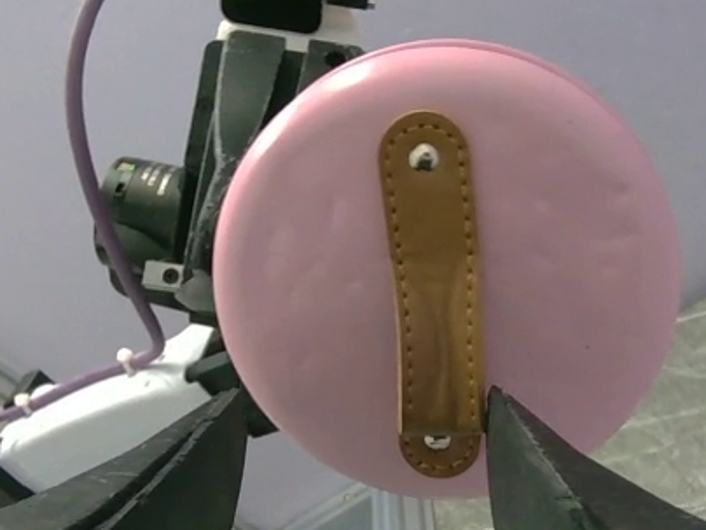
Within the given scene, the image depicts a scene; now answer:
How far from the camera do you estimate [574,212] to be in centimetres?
14.7

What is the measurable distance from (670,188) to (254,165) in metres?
0.653

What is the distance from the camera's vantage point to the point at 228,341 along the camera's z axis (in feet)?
0.543

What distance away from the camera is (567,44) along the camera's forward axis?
635mm

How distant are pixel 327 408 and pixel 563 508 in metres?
0.090

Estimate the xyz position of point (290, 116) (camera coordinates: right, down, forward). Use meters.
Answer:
(-0.013, -0.031, 0.147)

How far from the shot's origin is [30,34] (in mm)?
636

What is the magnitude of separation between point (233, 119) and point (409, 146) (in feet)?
0.332

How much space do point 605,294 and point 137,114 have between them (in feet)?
1.956

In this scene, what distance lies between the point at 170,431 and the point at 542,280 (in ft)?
0.278

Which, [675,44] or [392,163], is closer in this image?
[392,163]

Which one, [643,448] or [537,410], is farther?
[643,448]

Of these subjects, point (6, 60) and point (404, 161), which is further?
point (6, 60)

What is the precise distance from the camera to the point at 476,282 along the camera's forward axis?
14.8 cm

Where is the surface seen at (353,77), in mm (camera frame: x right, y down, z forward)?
(0, -38, 144)

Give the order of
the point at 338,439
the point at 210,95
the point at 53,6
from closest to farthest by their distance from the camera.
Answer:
the point at 338,439, the point at 210,95, the point at 53,6

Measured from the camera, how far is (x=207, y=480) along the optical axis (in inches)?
4.62

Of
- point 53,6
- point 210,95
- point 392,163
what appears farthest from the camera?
point 53,6

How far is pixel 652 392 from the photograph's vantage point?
2.245 ft

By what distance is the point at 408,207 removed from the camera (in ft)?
0.479

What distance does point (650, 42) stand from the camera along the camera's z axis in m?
0.633

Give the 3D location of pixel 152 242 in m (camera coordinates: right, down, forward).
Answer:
(-0.092, -0.010, 0.324)

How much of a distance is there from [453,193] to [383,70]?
0.094ft
